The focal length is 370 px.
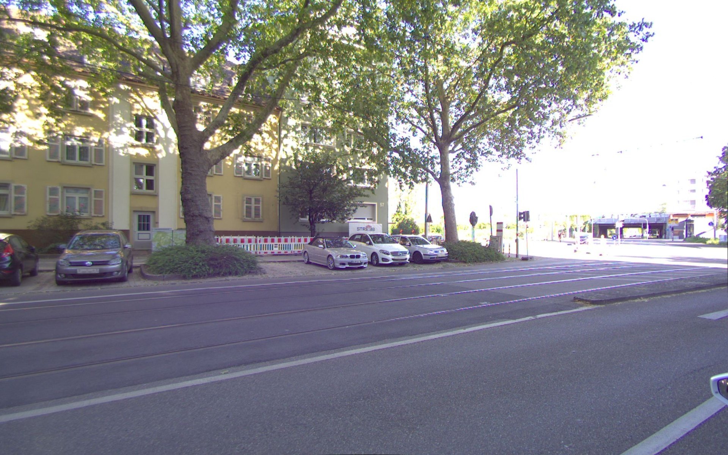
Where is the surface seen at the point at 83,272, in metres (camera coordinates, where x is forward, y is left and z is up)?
(10.86, 8.23, -1.17)

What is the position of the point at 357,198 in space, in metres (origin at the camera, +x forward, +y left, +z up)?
(31.57, 0.81, 2.55)

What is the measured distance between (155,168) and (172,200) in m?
2.10

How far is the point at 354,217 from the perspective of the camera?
31751 millimetres

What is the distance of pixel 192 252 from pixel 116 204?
13122 millimetres

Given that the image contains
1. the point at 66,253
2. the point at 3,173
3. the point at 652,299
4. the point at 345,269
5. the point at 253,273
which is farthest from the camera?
the point at 3,173

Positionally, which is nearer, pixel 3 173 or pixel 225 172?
pixel 3 173

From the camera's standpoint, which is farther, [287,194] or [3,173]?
[287,194]

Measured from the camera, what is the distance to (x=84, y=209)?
22214mm

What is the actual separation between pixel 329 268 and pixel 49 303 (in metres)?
9.58

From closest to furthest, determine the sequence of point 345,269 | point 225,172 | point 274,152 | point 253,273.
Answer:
point 253,273 < point 345,269 < point 225,172 < point 274,152

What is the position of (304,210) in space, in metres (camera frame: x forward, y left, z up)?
(24.91, 4.16, 1.28)

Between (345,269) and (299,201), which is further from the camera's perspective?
(299,201)

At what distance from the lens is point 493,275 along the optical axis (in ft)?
39.9

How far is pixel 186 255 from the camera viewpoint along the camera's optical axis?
42.7ft

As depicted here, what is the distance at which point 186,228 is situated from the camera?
1432 centimetres

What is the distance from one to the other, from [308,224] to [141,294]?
820 inches

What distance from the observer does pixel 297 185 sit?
995 inches

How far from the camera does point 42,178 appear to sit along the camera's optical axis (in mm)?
20851

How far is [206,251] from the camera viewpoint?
13711 millimetres

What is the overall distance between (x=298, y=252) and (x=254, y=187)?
780cm

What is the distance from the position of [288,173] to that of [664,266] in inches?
903

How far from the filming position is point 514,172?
2441cm
